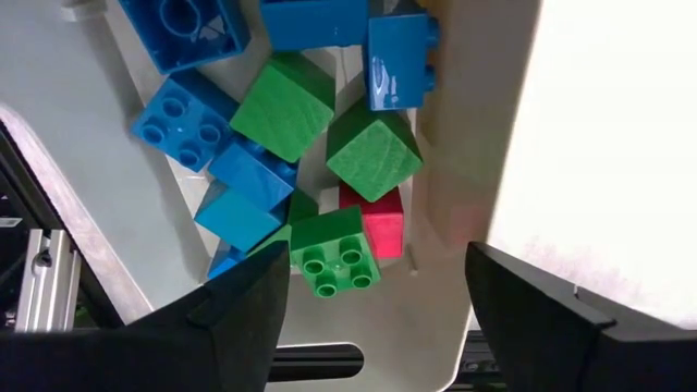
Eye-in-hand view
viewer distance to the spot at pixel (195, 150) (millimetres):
151
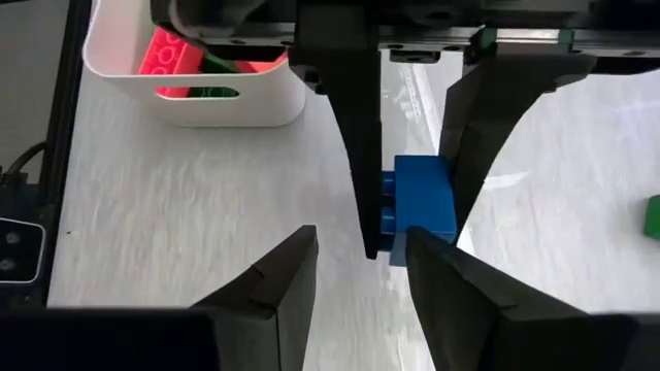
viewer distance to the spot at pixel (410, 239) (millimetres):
107
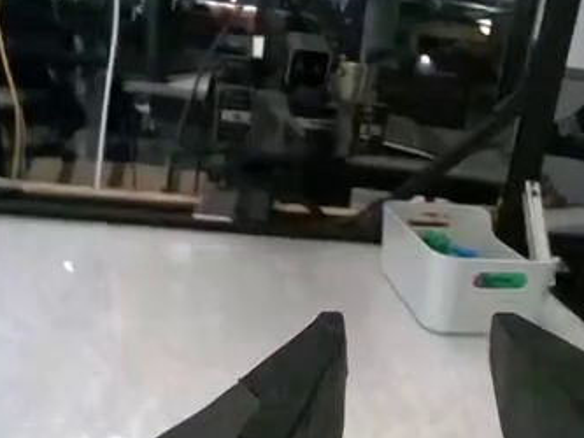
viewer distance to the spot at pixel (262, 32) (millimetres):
634
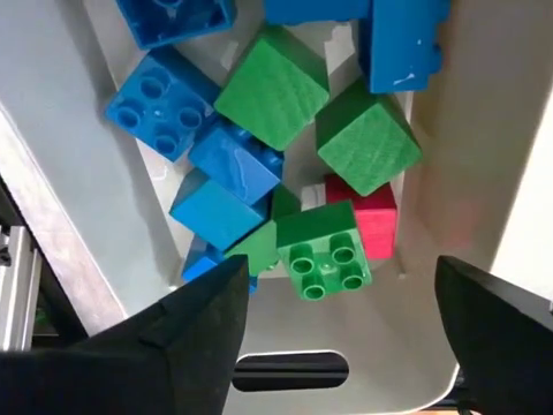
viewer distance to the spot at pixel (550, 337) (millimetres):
62
